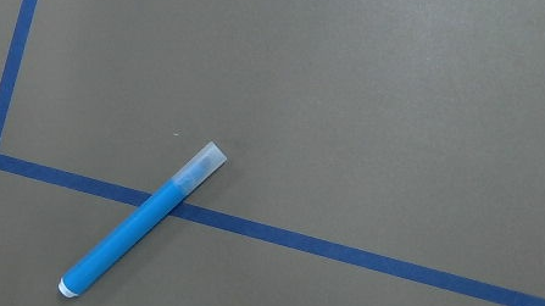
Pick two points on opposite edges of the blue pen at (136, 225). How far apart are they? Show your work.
Physical size: about 13.2 cm
Edges: (62, 294), (219, 149)
Size in pixels = sqrt((219 - 62)^2 + (294 - 149)^2) = 214 px
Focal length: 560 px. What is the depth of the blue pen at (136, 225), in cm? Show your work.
Distance = focal length * physical size / size in pixels = 560 * 13.2 / 214 = 34.5 cm
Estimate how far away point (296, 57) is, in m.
0.36
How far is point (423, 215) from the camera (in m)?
0.35
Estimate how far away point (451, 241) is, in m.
0.35
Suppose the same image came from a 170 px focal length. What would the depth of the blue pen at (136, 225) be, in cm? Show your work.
Distance = focal length * physical size / size in pixels = 170 * 13.2 / 214 = 10.5 cm
